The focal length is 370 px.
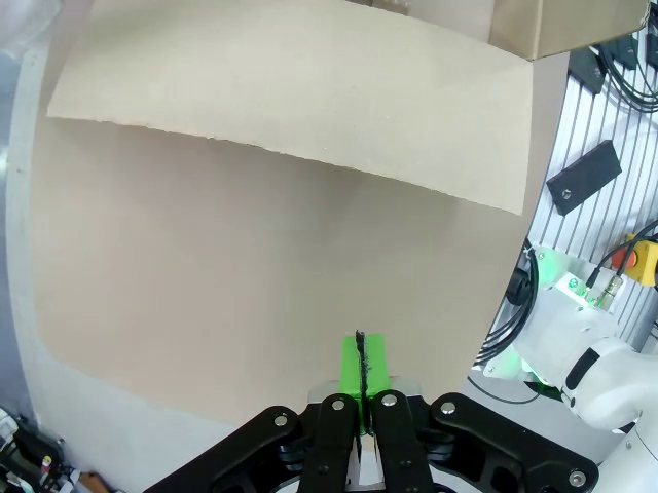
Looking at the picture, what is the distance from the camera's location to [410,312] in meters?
0.40

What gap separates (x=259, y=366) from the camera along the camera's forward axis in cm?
42.1

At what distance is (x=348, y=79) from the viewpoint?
22.0cm

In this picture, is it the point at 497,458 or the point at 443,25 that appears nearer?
the point at 497,458

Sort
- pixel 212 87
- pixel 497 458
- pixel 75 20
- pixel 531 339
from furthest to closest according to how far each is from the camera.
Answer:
pixel 531 339 > pixel 75 20 > pixel 212 87 > pixel 497 458

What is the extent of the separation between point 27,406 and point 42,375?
1.436ft

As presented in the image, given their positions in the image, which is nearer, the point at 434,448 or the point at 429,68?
the point at 434,448

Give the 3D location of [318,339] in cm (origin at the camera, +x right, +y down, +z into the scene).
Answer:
(-0.9, 9.9, 40.8)

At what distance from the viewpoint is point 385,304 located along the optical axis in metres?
0.39

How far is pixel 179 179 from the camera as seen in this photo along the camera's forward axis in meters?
0.36

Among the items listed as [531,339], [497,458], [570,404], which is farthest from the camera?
[531,339]

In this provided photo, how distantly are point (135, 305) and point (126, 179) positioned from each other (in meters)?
0.15

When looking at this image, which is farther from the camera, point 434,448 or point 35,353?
point 35,353

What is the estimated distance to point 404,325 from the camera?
40.1cm

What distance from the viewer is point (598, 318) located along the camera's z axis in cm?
42.4

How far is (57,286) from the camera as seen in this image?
0.40 m

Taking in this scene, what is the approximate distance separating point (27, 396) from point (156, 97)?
7.759 ft

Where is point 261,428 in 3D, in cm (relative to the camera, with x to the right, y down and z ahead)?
(-1.8, 5.1, 9.8)

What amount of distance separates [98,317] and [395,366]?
37.6 cm

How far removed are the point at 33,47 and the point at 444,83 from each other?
175.3 centimetres

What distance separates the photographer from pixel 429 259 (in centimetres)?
37.8

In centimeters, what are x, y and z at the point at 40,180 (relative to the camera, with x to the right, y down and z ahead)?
(-35.2, -8.7, 35.9)

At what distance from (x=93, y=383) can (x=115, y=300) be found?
150.0cm
